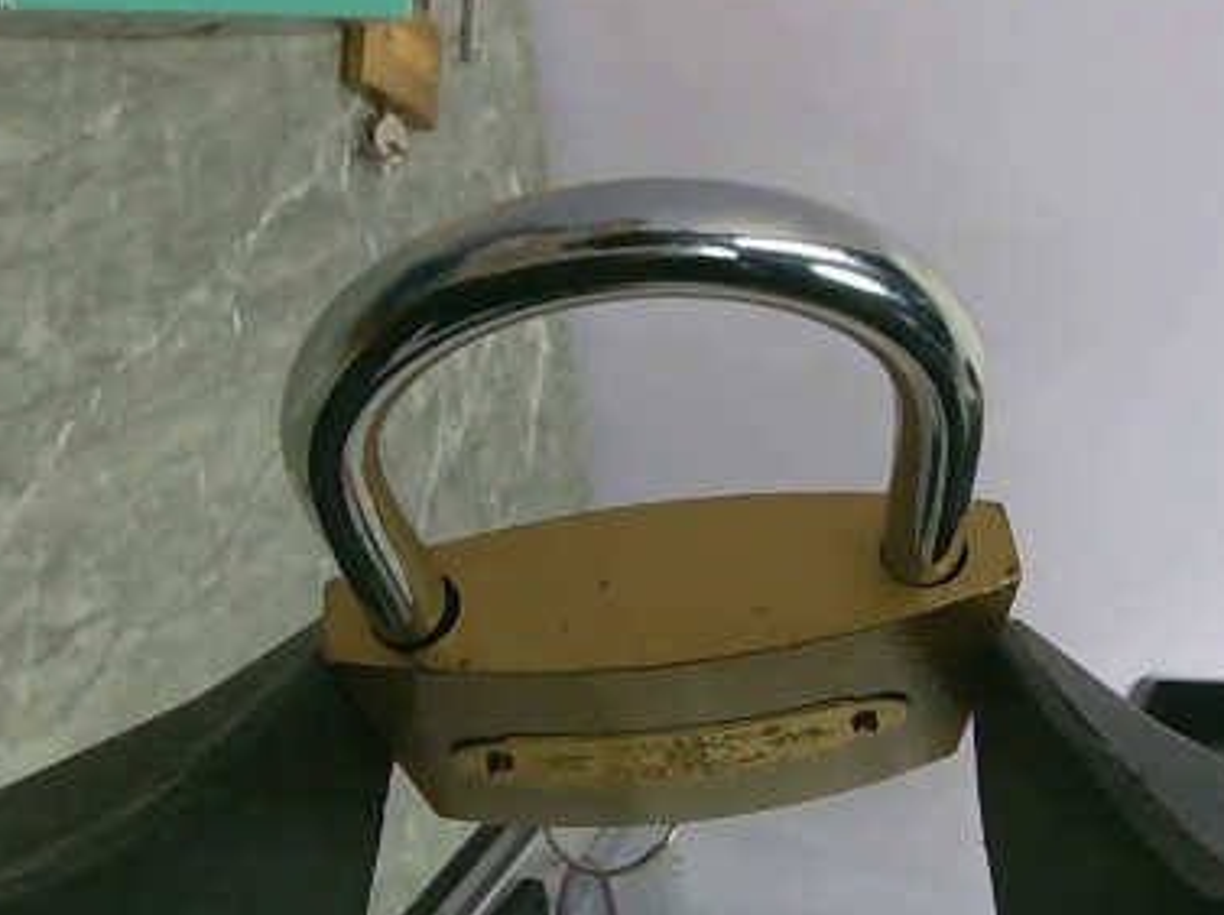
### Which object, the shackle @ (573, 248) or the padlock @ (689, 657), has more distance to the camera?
padlock

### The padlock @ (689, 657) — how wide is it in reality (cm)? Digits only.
5.3

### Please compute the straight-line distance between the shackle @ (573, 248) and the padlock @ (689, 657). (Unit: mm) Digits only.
44

